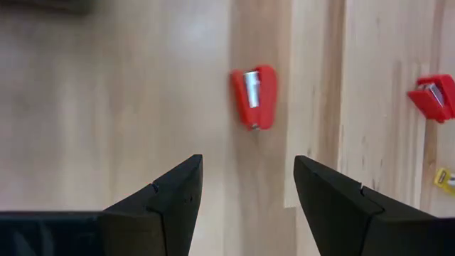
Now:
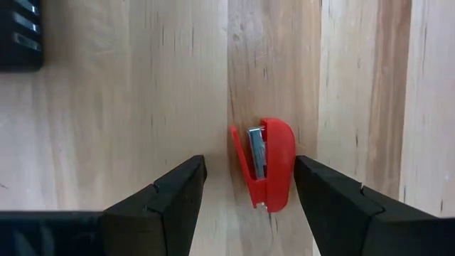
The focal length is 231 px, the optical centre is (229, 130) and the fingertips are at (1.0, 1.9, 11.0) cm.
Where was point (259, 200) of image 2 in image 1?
[253, 121]
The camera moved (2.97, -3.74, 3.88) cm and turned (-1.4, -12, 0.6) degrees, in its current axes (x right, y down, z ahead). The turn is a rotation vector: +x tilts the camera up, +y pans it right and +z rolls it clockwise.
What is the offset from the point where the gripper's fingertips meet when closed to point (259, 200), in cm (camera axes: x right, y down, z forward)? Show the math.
Match in image 1: (253, 121)
Lens distortion: small
Without the rotation = (253, 121) rotated by (1.4, 12, -0.6) degrees = (304, 114)
Shift in y = 114 − 200 = -86 px
Pixels from centre = 114 − 130 = -16 px
Depth = (focal length × move down − pixels from centre × move ahead) ÷ shift = (231 × (-3.74) − (-16) × 3.88) ÷ (-86) = (-863.94 − (-62.08)) ÷ (-86) = -801.86 ÷ (-86) = 9.3 cm
Right of the camera = (x − centre x) × depth ÷ focal length = (259 − 229) × 9.3 ÷ 231 = 1.2 cm
Down from the camera = (y − centre y) × depth ÷ focal length = (200 − 130) × 9.3 ÷ 231 = 2.8 cm
Offset = (right, down, depth) − fingertips = (1.2, 2.8, 9.3) − (1.0, 1.9, 11.0) = (0.2, 0.9, -1.7) cm
Would closing now pinch that exact spot? yes
